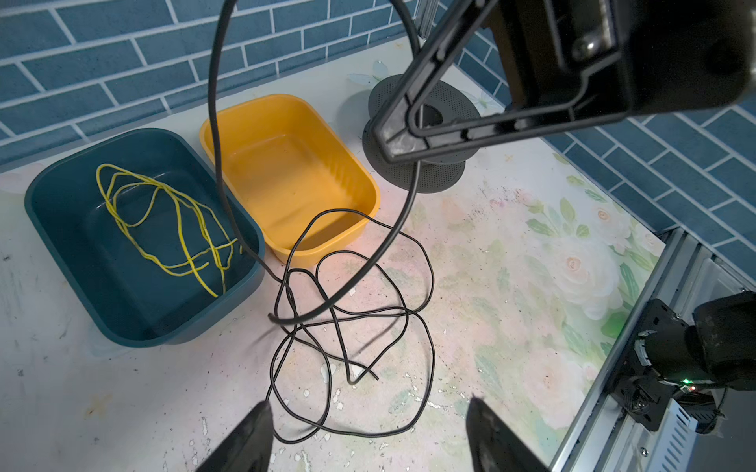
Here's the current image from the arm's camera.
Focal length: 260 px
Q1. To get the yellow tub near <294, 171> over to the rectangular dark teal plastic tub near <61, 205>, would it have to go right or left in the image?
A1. Left.

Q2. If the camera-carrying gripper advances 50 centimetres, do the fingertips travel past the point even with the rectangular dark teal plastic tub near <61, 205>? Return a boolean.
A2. True

